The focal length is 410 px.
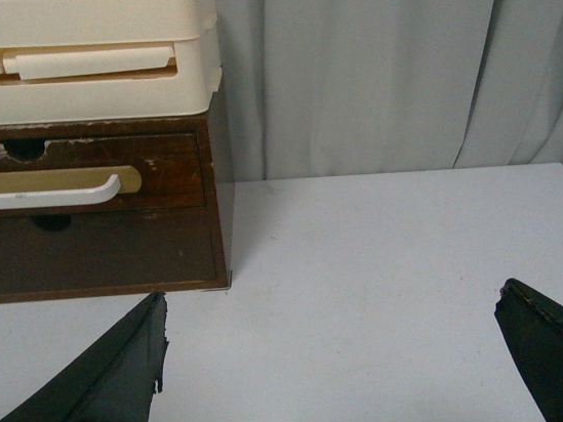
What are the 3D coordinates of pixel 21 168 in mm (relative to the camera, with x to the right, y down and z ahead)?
(-248, -41, 385)

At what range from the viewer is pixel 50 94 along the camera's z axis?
1.171 ft

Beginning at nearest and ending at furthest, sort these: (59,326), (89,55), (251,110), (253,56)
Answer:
(89,55)
(59,326)
(253,56)
(251,110)

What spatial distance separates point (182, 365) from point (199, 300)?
8.7cm

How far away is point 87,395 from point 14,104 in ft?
1.237

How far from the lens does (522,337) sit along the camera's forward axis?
92 mm

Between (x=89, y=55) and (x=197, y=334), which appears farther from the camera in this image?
(x=197, y=334)

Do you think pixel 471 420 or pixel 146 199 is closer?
pixel 471 420

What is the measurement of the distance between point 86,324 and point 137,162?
19.6cm

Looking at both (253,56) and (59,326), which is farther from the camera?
(253,56)

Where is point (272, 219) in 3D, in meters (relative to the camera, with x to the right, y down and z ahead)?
(-0.014, 0.013, 0.625)

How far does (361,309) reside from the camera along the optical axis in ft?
1.530

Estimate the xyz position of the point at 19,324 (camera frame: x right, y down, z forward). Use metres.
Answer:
(-0.290, 0.126, 0.451)

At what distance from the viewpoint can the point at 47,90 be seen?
0.355m

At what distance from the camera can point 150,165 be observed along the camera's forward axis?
0.396 m

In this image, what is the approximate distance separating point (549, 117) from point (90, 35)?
27.66 inches

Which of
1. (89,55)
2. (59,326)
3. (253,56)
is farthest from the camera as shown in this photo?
(253,56)

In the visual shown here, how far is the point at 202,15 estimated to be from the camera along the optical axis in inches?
15.25

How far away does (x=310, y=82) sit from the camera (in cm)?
60.8

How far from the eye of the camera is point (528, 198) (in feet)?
2.174

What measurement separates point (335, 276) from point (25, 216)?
0.352 metres

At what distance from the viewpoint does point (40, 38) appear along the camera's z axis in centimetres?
33.3

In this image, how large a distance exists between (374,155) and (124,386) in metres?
0.664
